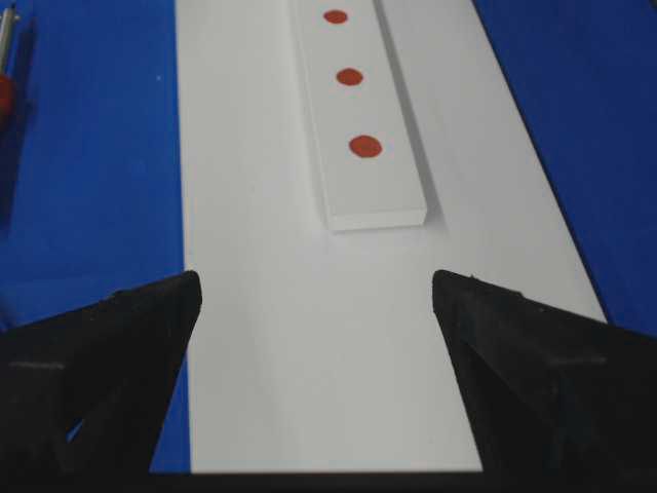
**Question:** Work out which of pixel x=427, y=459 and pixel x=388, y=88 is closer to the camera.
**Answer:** pixel x=427, y=459

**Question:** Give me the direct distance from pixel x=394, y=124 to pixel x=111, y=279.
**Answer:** 17.8 cm

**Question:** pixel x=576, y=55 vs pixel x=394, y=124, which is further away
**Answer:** pixel x=576, y=55

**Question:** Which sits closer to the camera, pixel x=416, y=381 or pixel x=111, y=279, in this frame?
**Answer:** pixel x=416, y=381

